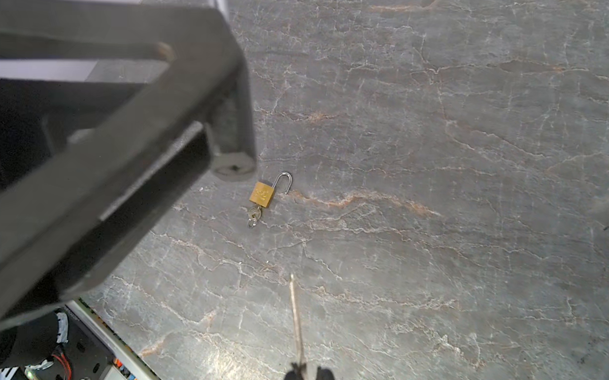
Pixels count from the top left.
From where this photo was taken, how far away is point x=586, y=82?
13.9in
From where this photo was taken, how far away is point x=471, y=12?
16.4in
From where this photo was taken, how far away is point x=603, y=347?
10.9in
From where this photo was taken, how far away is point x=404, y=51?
16.7in
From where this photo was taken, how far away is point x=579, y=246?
12.0in
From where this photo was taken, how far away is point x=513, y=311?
11.9in
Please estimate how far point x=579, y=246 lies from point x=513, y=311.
3.3in
